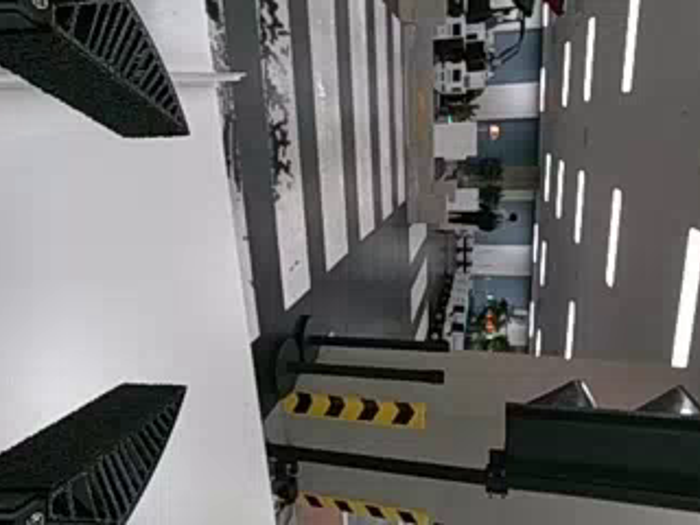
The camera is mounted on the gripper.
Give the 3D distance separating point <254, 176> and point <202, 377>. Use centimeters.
Close to 182.2 centimeters.
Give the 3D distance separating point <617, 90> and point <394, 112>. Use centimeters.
Close to 296.0 centimeters.
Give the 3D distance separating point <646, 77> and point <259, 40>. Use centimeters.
Close to 448.2 centimeters.
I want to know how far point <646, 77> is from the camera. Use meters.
4.895 meters or so.
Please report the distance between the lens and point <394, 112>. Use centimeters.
I'd say 557.6 centimeters.
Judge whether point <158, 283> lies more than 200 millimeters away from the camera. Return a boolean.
true
